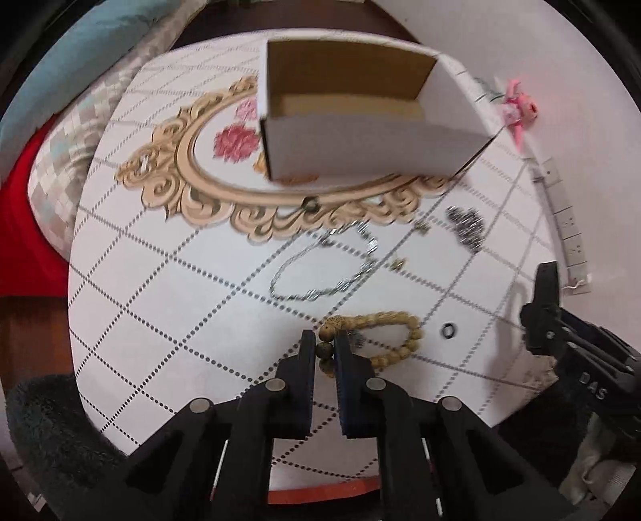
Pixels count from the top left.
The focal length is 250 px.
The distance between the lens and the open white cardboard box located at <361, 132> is 14.8cm.
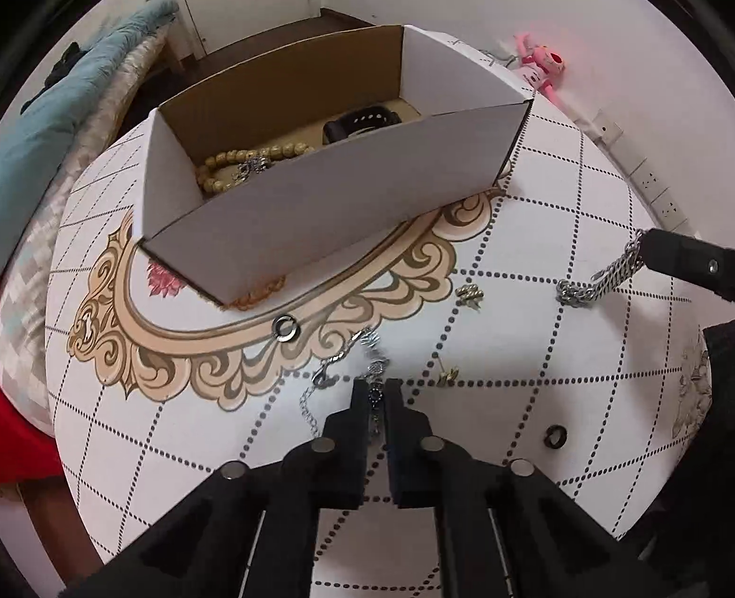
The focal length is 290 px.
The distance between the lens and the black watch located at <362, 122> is 17.3cm.
